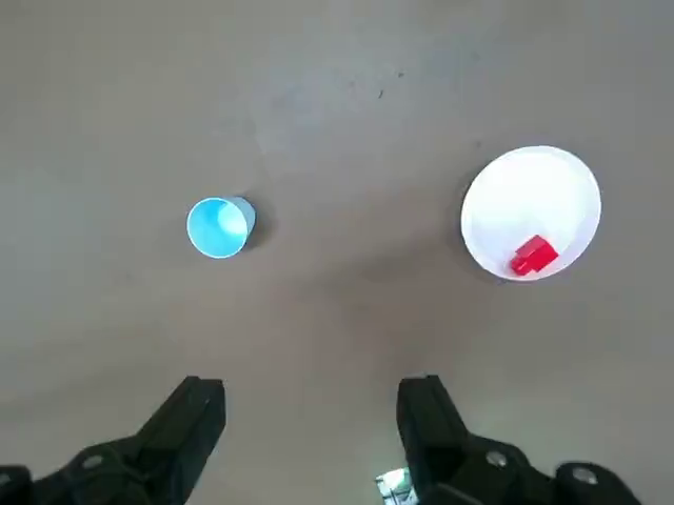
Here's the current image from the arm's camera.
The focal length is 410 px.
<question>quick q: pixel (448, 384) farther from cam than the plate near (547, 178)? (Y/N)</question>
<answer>Y</answer>
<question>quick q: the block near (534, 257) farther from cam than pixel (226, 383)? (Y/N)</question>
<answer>N</answer>
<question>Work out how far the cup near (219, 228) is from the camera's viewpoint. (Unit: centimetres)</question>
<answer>56.0</answer>
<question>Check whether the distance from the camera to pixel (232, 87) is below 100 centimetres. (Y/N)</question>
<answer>Y</answer>
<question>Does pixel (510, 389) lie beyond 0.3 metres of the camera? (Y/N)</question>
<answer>Y</answer>
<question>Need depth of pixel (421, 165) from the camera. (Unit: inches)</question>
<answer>21.7</answer>
